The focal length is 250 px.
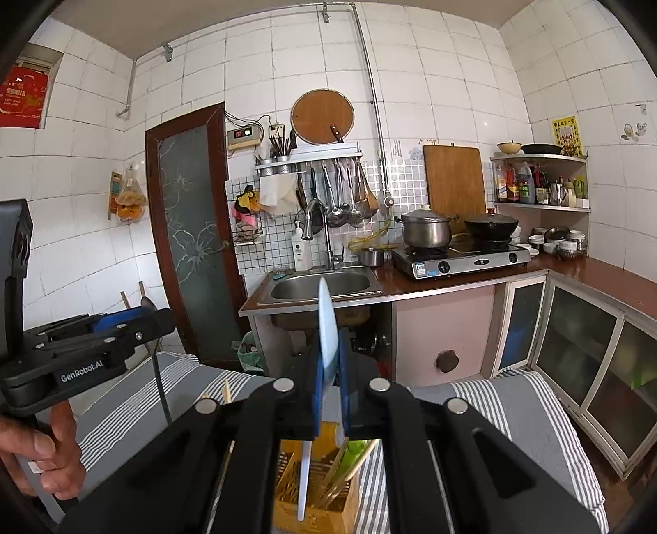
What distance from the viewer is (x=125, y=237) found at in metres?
1.385

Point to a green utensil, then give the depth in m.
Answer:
(349, 456), 0.200 m

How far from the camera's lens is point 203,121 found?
1.277m

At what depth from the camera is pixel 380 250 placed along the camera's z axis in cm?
139.3

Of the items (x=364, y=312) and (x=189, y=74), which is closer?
(x=364, y=312)

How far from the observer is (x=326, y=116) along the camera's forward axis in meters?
1.285

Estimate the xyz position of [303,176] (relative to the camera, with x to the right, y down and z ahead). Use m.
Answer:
(-0.143, -0.518, 1.333)

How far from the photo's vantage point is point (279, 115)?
4.227 ft

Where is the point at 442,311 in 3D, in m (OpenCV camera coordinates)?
(0.506, 0.186, 1.039)

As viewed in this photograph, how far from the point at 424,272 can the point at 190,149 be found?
1562 millimetres

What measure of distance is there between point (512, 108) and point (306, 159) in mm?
1680

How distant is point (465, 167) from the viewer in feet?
4.468

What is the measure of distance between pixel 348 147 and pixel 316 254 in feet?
2.132

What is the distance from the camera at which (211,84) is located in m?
1.205

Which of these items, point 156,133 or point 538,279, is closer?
point 538,279

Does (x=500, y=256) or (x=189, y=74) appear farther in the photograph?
(x=189, y=74)

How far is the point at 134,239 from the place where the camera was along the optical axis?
1447 millimetres

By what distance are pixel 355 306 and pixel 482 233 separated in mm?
760
